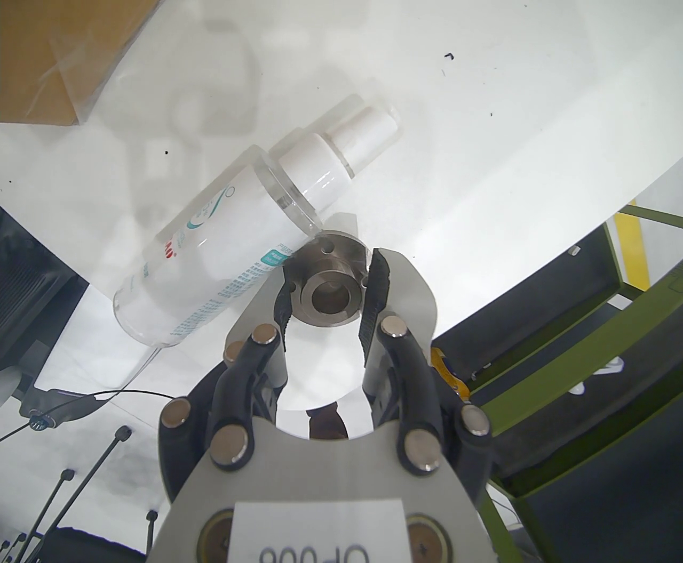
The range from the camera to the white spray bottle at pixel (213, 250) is 97 mm.
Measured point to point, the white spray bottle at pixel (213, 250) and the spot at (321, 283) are 47 mm apart.
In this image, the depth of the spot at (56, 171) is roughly 116 mm.
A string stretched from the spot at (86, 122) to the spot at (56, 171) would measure 30 mm.
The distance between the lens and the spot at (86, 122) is 109 mm.
